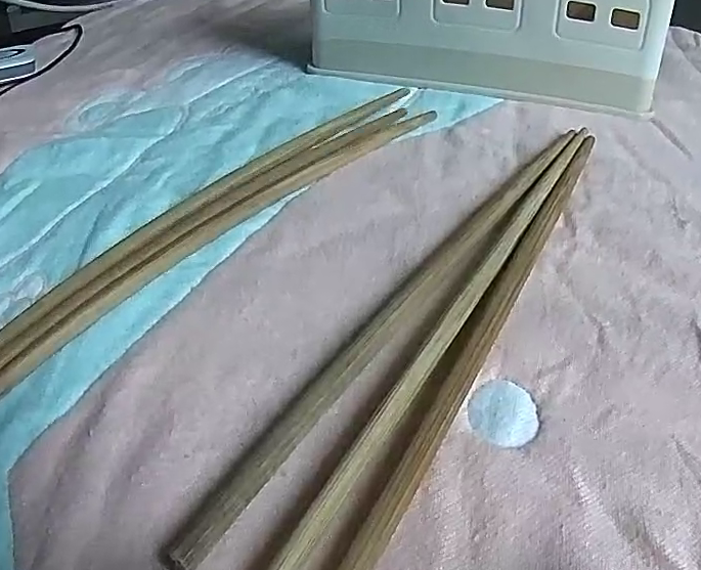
Query: Check the photo: how much farther is pixel x=26, y=16 than pixel x=662, y=476, in cm?
Result: 67.3
Query: So which is further, pixel x=179, y=304 or pixel x=218, y=51?
Result: pixel x=218, y=51
Query: Of the two, pixel x=544, y=102 and pixel x=626, y=535, which one is farther back?
Result: pixel x=544, y=102
